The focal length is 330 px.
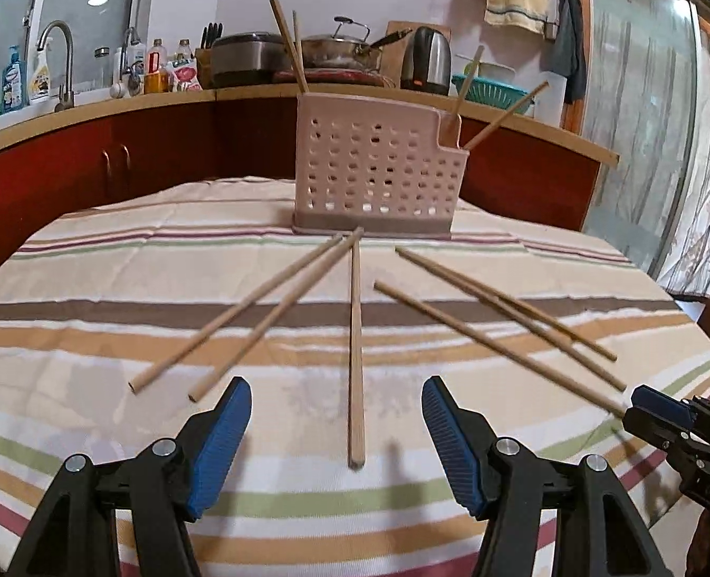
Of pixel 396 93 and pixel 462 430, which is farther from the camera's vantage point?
pixel 396 93

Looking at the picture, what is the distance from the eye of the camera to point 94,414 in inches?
4.88

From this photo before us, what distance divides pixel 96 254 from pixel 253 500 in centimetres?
30.4

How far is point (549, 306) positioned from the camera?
269mm

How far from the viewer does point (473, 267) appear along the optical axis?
1.031ft

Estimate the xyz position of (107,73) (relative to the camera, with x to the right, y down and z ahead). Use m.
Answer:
(-0.990, -0.906, 0.814)

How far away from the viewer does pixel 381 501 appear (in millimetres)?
118

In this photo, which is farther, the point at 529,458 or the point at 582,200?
the point at 582,200

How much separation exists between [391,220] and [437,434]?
27.1 centimetres

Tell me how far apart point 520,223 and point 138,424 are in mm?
538

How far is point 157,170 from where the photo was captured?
721 mm

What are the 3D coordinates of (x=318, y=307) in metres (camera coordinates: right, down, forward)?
(-0.026, 0.014, 0.230)

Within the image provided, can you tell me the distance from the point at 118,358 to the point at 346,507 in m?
0.160

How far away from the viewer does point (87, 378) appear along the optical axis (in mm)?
141

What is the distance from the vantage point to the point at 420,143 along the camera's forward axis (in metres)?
0.297

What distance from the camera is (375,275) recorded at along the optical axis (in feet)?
0.915

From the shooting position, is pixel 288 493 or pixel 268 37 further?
pixel 268 37
